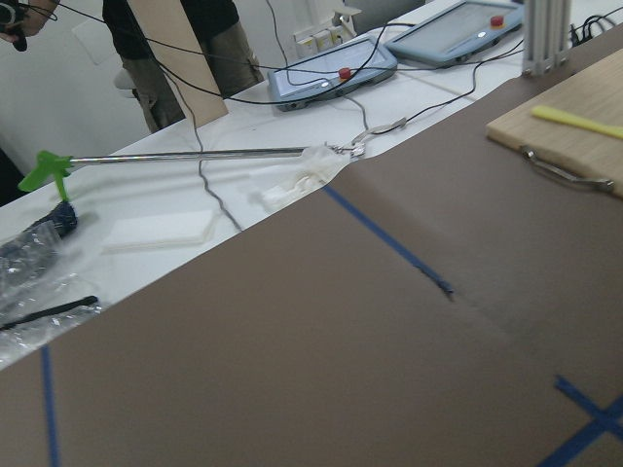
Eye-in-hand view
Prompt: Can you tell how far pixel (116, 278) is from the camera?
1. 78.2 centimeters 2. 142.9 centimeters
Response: 1

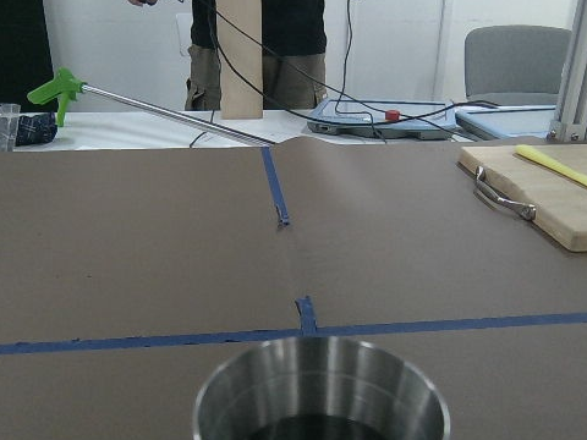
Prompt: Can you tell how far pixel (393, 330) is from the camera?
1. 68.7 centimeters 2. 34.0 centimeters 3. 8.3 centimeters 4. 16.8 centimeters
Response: 2

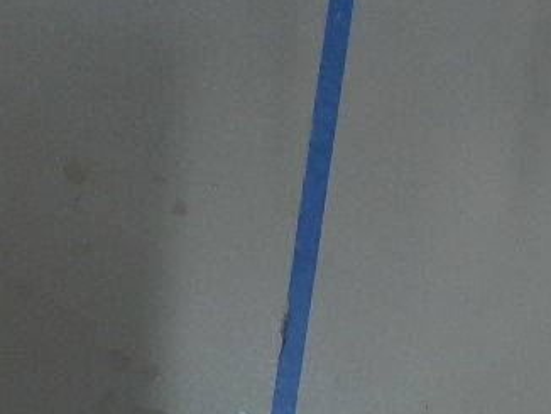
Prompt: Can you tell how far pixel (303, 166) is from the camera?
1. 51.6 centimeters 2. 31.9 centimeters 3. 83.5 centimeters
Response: 2

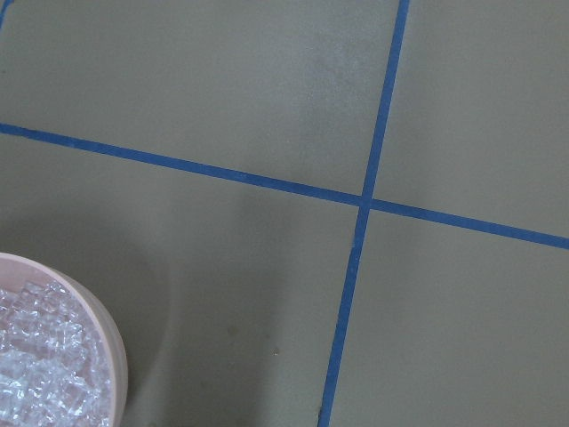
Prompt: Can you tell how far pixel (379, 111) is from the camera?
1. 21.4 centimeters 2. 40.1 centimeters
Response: 2

